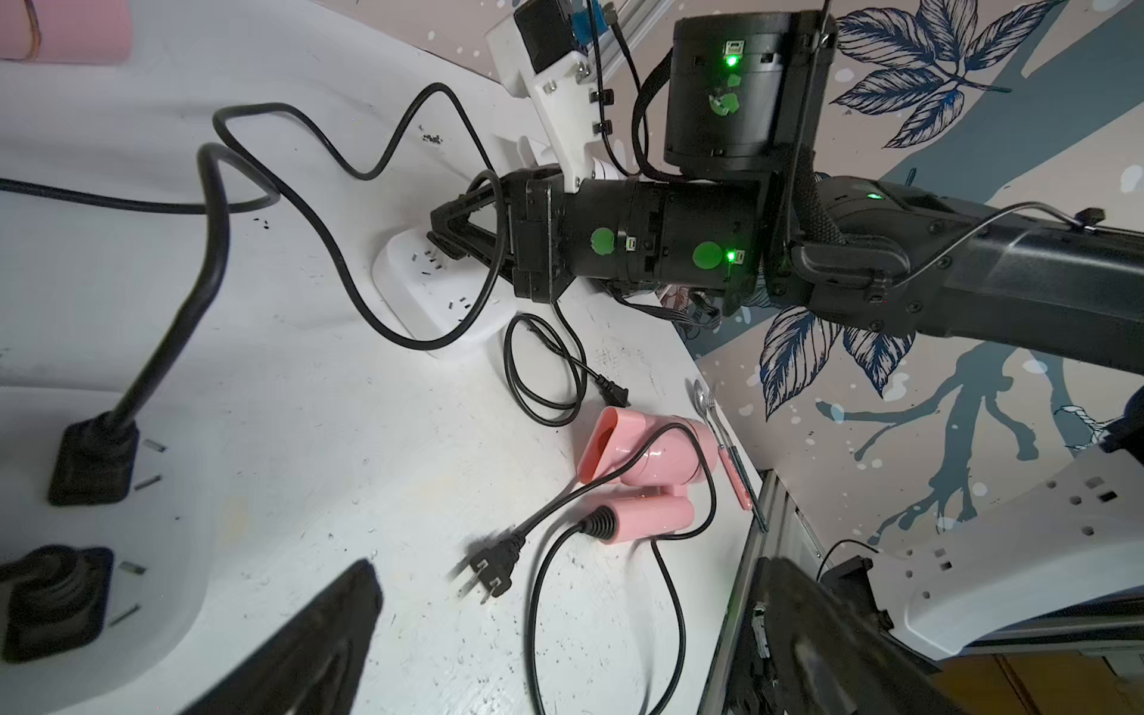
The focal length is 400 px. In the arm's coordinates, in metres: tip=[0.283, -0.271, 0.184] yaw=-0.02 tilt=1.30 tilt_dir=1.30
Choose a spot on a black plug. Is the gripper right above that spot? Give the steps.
Black plug: at (614, 393)
Spot straight below the gripper: (322, 655)
Gap right in the image ≈ 0.202 m
Gap up in the image ≈ 0.231 m
Image right, in the arm's axes = (cos(yaw), sin(yaw)) = (cos(-0.02), sin(-0.02)) = (1.000, -0.020)
Image up, in the arm's axes = (-sin(yaw), cos(yaw)) = (0.020, 1.000)
Move = gap right × image right + gap up × image up = 0.202 × (1.000, -0.020) + 0.231 × (0.020, 1.000) = (0.207, 0.227) m
Goal = tip + move = (0.283, -0.271) + (0.207, 0.227) = (0.490, -0.044) m
Distance to move = √(0.207² + 0.227²) = 0.307 m
Lined up (within 0.02 m)? 0.307 ≥ 0.02, so no
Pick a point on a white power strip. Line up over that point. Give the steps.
White power strip: at (426, 284)
Spot straight below the gripper: (322, 655)
Gap right in the image ≈ -0.020 m, ignoring height (the point only appears right of the landing spot because of the viewpoint)
Gap up in the image ≈ 0.203 m
Image right, in the arm's axes = (cos(yaw), sin(yaw)) = (cos(-0.02), sin(-0.02)) = (1.000, -0.020)
Image up, in the arm's axes = (-sin(yaw), cos(yaw)) = (0.020, 1.000)
Move = gap right × image right + gap up × image up = -0.020 × (1.000, -0.020) + 0.203 × (0.020, 1.000) = (-0.016, 0.203) m
Goal = tip + move = (0.283, -0.271) + (-0.016, 0.203) = (0.267, -0.068) m
Distance to move = √((-0.016)² + 0.203²) = 0.204 m
Lined up already (within 0.02 m)? 0.204 ≥ 0.02, so no
